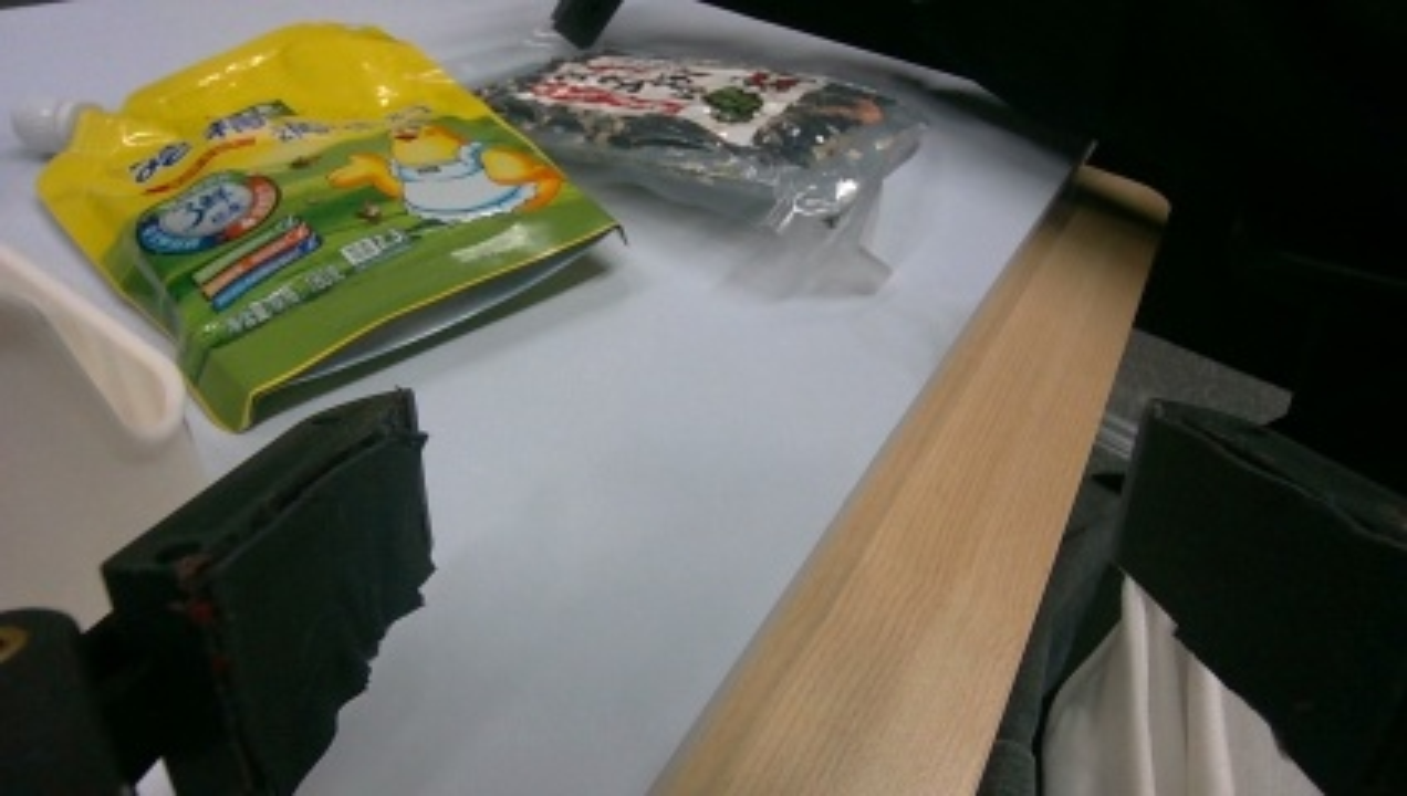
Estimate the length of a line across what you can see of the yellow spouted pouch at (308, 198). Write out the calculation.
Actual size ≈ 14.0 cm
Endpoints: (122, 292), (487, 109)
Size in the image = sqrt((487 - 122)^2 + (292 - 109)^2) = 408 px
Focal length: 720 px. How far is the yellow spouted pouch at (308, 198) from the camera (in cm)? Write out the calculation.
Distance = focal length * actual size / size in the image = 720 * 14.0 / 408 = 24.7 cm
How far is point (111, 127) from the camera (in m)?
0.27
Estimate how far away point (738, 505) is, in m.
0.19
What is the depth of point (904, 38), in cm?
48.1
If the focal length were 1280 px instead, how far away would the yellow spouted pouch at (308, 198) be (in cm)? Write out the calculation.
Distance = focal length * actual size / size in the image = 1280 * 14.0 / 408 = 43.9 cm
